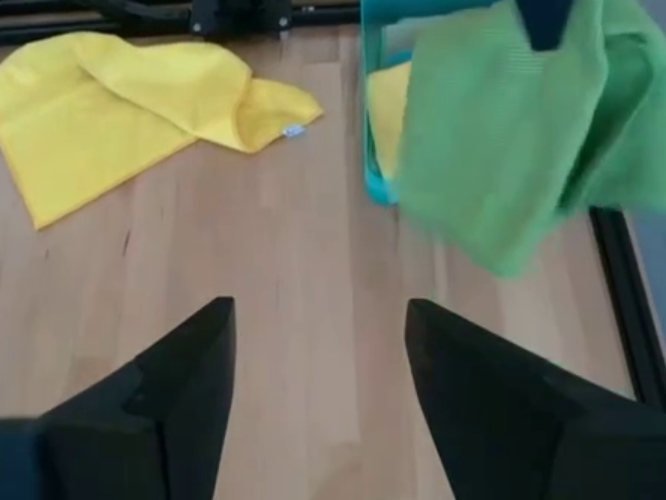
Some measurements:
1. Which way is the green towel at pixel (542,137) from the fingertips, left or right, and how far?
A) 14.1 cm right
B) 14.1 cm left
A) 14.1 cm right
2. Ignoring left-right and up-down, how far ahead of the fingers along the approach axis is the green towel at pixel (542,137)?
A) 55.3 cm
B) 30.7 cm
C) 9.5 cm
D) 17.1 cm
D) 17.1 cm
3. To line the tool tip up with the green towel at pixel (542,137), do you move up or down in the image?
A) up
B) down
A) up
